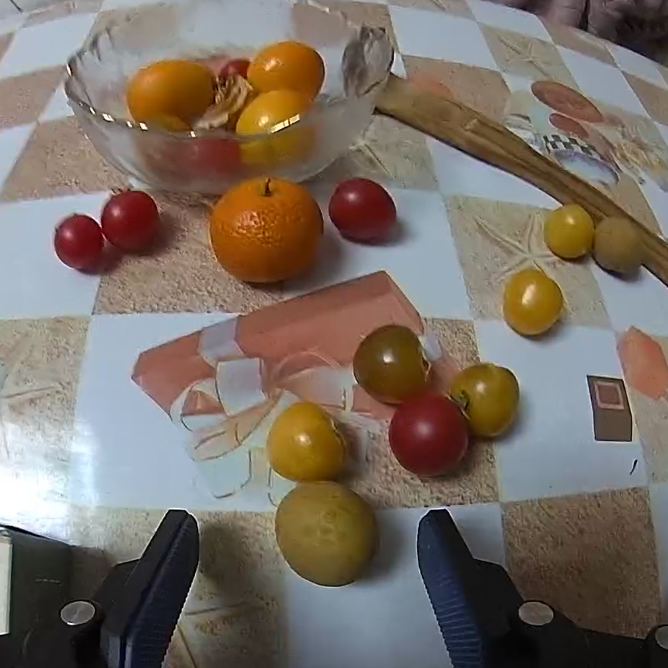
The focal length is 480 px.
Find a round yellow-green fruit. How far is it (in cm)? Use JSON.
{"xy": [326, 529], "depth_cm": 11.3}
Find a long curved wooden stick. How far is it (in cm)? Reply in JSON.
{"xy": [443, 119], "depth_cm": 19.3}
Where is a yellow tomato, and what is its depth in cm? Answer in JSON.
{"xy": [529, 297], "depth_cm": 14.8}
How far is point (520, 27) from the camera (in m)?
0.255
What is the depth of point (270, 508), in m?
0.134
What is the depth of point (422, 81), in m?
0.219
